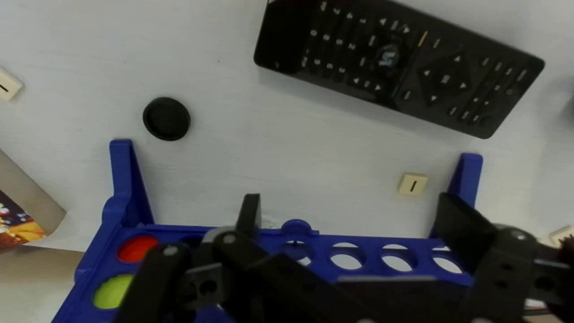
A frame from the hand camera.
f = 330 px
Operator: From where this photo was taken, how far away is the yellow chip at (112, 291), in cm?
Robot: About 19.2 centimeters.
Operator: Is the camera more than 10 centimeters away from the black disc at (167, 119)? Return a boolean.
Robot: True
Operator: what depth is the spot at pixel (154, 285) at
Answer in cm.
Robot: About 9.1 centimeters.
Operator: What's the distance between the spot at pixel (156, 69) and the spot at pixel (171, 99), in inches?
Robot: About 0.9 inches.
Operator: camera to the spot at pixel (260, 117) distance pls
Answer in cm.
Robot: About 23.7 centimeters.
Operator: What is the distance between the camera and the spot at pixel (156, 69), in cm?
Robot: About 21.8 centimeters.
